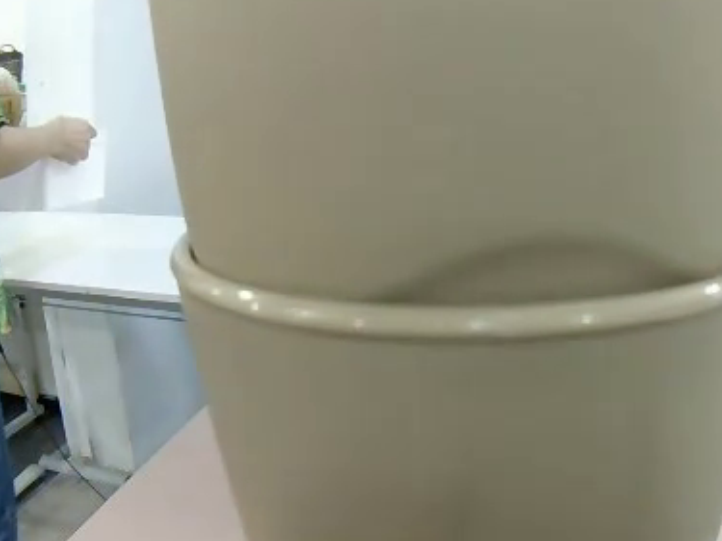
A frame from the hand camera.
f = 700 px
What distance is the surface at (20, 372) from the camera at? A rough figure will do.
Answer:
2565 millimeters
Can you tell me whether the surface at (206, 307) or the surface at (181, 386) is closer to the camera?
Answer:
the surface at (206, 307)
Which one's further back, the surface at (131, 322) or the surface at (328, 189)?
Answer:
the surface at (131, 322)
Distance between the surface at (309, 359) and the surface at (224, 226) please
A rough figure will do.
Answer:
16 millimeters
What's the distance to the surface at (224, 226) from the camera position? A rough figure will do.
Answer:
69 millimeters
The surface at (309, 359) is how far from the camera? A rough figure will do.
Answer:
66 millimeters
